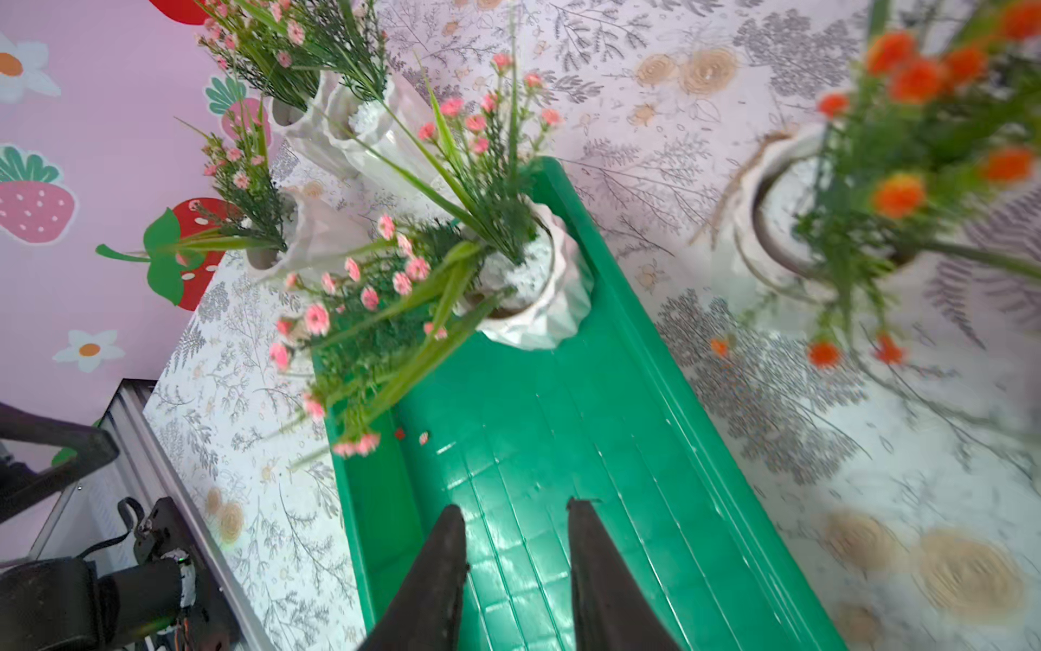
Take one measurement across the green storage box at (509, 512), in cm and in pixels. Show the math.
Real span ≈ 23.7 cm
Edges: (360, 601), (697, 401)
Apparent span = √((697 − 360)² + (601 − 401)²) = 392 px
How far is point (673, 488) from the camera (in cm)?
23.9
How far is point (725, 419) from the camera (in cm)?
23.5
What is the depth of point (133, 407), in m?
0.52
